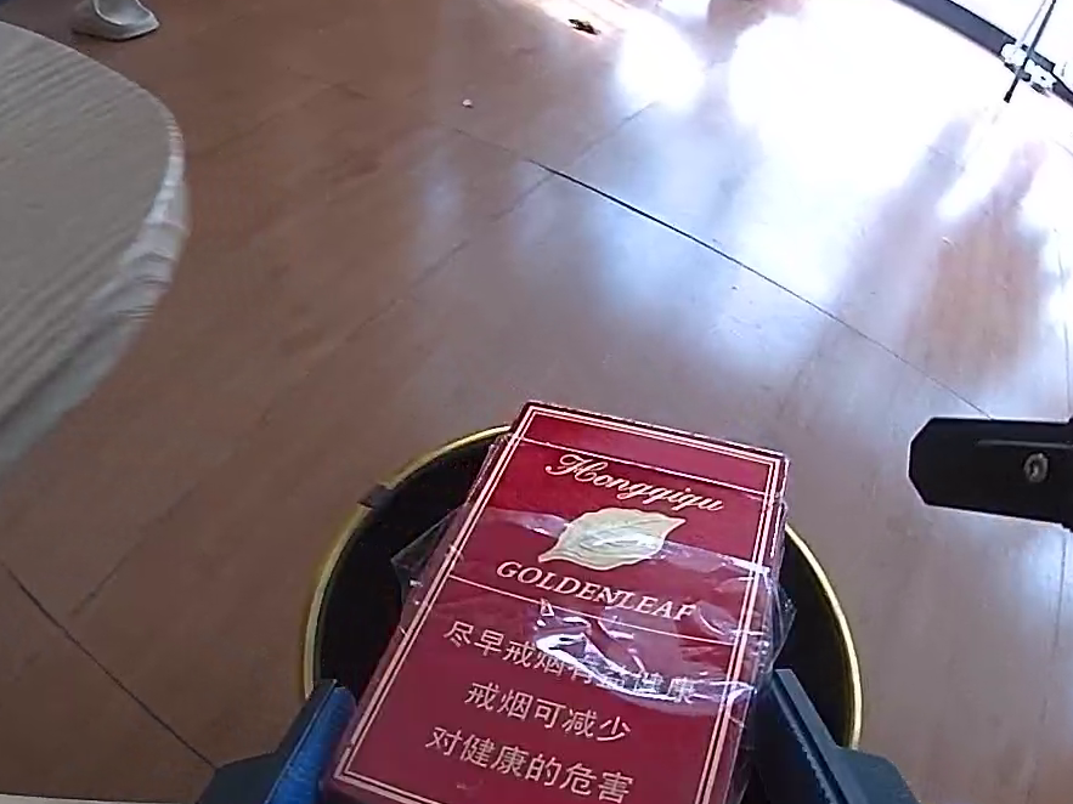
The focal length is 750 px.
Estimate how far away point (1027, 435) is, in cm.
12.0
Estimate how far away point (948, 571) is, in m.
0.684
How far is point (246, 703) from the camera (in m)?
0.501
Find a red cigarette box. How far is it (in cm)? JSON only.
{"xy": [582, 637], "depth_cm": 10.9}
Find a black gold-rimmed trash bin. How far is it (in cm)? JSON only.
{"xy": [837, 637], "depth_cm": 32.9}
